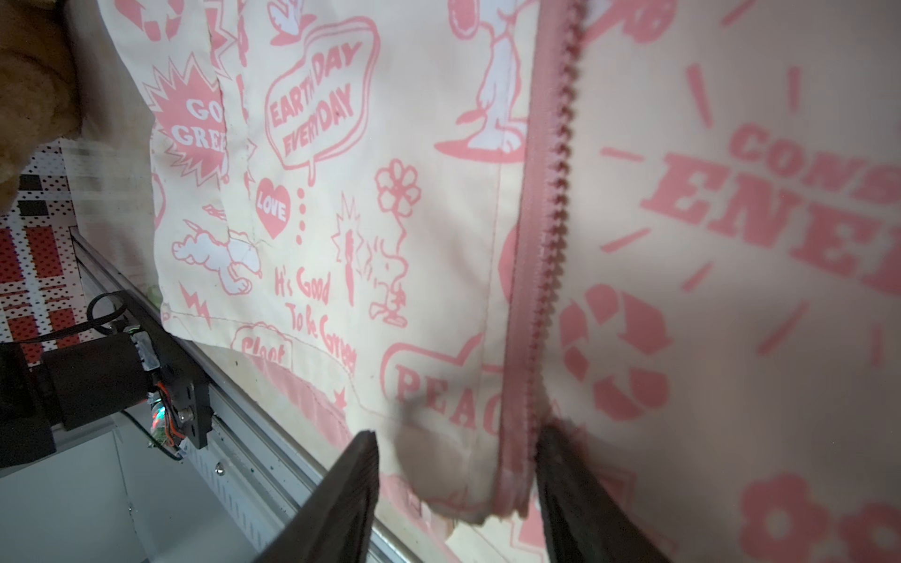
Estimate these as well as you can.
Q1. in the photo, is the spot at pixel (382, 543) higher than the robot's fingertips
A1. no

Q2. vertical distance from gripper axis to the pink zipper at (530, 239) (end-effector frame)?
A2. 5.9 centimetres up

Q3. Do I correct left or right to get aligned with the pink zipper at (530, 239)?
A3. right

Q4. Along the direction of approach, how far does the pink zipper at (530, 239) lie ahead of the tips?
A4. 1.5 centimetres

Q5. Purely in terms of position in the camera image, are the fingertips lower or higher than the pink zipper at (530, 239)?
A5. lower

